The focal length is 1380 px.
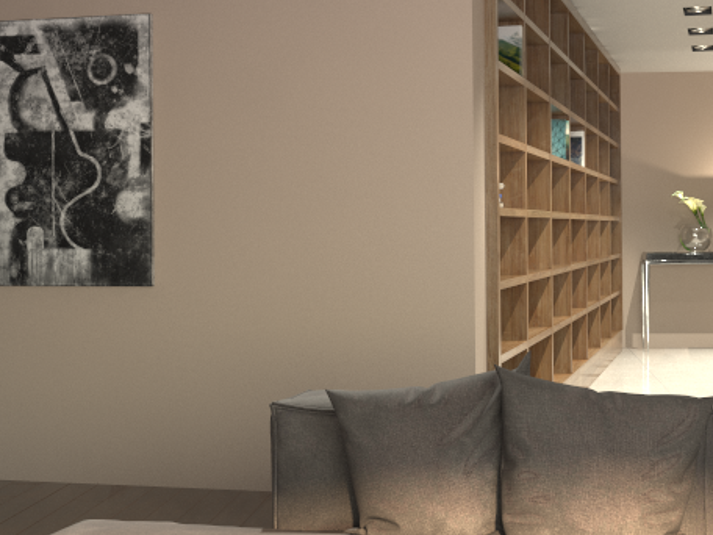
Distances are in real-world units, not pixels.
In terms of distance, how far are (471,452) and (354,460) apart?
0.27 metres

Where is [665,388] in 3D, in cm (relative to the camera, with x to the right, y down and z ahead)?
(208, 82, 927)

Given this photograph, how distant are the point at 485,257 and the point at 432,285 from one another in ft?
1.06

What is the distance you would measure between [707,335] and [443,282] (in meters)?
7.42

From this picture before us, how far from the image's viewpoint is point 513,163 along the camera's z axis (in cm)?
671

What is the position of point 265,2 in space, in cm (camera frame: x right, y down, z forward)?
(-38, -111, 575)

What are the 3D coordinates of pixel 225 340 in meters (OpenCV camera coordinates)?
(-0.55, 0.31, 5.84)

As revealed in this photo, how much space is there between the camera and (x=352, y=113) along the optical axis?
566 cm

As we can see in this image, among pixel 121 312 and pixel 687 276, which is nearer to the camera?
pixel 121 312

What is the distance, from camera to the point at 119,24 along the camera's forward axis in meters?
5.90

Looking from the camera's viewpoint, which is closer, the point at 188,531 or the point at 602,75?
the point at 188,531

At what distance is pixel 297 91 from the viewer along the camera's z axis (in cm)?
572

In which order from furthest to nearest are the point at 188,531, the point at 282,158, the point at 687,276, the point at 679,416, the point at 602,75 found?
the point at 687,276 > the point at 602,75 > the point at 282,158 > the point at 188,531 > the point at 679,416

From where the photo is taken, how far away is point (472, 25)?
5523 millimetres

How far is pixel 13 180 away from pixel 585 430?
12.5 ft

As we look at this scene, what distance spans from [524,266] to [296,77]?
1.66 metres

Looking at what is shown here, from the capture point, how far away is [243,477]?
583 cm

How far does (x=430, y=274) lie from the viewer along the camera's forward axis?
18.3 ft

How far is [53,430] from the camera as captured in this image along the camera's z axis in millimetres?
6068

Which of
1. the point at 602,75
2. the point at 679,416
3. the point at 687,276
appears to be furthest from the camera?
the point at 687,276

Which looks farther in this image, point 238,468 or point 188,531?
point 238,468

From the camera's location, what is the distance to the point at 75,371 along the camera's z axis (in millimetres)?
6034

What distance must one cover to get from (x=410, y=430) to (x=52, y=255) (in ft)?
11.0
